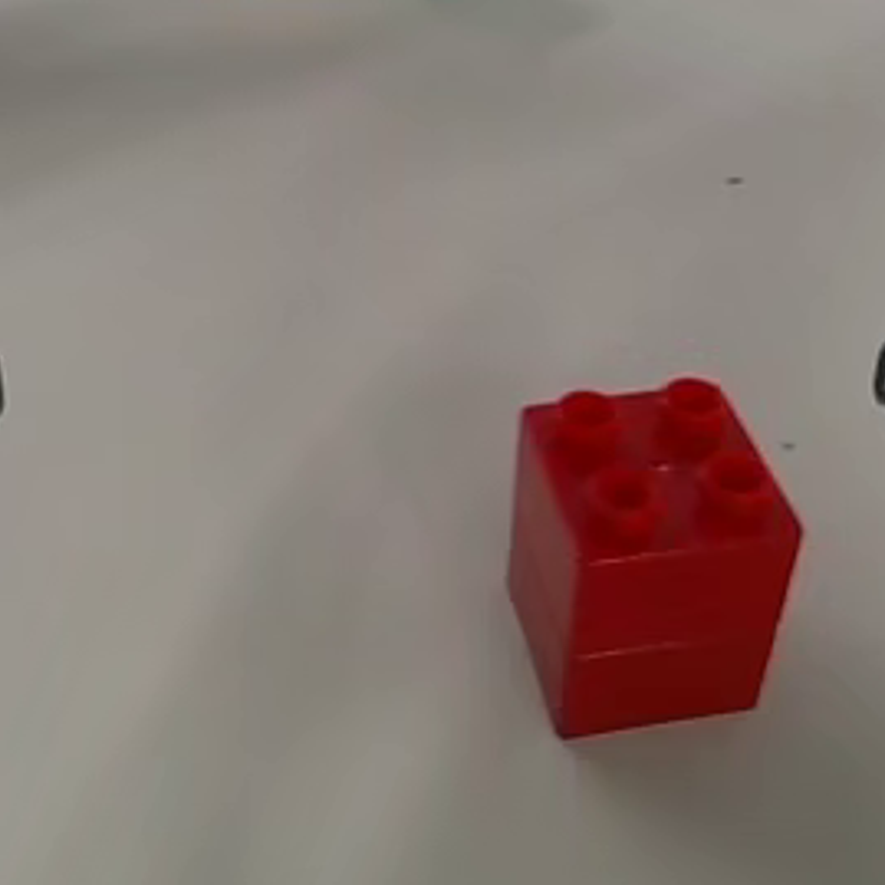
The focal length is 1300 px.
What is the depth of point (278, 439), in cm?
23.4
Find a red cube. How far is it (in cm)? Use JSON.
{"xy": [656, 531], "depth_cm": 16.6}
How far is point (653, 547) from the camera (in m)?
0.164
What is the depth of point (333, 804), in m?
0.176
